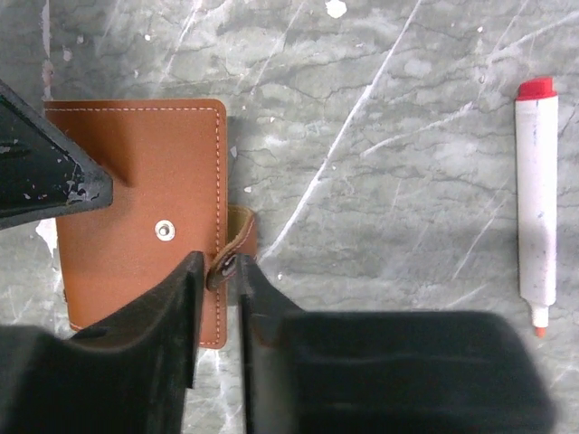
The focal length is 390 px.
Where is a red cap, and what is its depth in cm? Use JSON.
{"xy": [536, 89], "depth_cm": 14.5}
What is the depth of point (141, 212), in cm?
16.1
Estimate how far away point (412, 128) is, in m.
0.161
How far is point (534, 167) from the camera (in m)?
0.152
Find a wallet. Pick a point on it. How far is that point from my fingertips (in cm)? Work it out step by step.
Where the fingertips would meet: pixel (219, 264), depth ~ 14.9 cm
Wallet: pixel (155, 140), depth ~ 15.3 cm
Forward = object depth - fingertip depth = 15.3 - 14.9 = 0.4 cm
Right of the fingertips ~ -2.5 cm
Down from the fingertips ~ -4.8 cm
Straight-line distance = sqrt(forward**2 + right**2 + down**2) = sqrt(0.4**2 + (-2.5)**2 + (-4.8)**2) = 5.4 cm
